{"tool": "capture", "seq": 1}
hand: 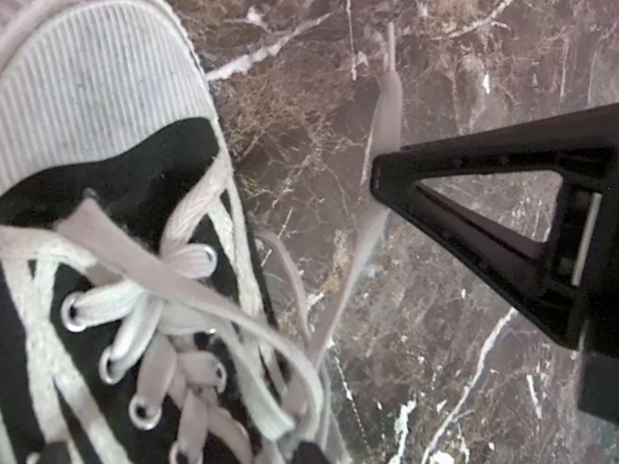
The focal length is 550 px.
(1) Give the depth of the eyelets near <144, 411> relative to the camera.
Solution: ~5.5 inches.
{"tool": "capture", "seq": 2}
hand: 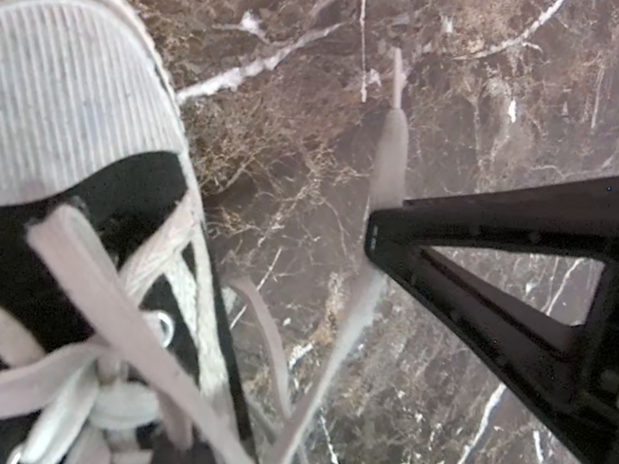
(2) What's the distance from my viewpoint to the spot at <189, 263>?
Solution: ~4.9 inches.
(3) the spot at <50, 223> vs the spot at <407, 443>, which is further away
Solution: The spot at <407, 443>.
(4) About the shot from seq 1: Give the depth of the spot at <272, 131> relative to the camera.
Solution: ~9.0 inches.
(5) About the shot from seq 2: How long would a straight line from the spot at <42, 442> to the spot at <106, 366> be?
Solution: ~0.7 inches.
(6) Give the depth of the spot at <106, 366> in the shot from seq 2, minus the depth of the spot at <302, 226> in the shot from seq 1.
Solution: -5.3 inches.
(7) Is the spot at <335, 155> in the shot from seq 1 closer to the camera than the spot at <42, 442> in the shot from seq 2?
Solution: No.
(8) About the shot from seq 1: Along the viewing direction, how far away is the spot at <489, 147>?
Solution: ~7.7 inches.
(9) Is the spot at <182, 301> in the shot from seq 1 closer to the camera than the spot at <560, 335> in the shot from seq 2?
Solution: Yes.
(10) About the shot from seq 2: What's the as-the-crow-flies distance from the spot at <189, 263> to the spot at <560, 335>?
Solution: ~4.6 inches.
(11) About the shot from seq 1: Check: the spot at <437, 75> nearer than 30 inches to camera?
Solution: Yes.
